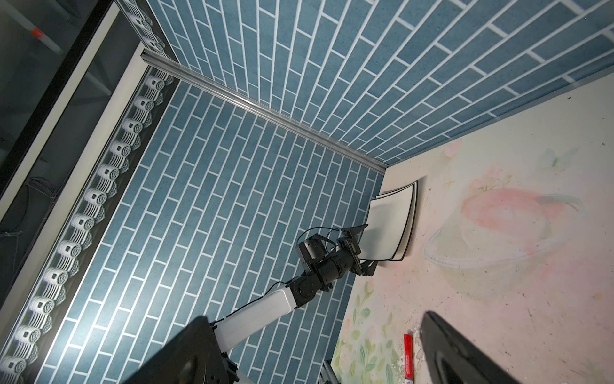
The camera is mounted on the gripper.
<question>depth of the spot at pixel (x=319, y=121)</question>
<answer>78.0 centimetres.</answer>
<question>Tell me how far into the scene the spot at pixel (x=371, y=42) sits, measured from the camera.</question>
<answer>43.1 centimetres.</answer>
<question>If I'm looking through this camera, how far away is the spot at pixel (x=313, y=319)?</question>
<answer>81.0 centimetres.</answer>
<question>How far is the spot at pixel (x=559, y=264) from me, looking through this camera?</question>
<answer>29.2 centimetres.</answer>
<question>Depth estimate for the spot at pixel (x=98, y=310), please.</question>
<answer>65.9 centimetres.</answer>
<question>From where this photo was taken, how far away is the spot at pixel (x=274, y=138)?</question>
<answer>83.3 centimetres.</answer>
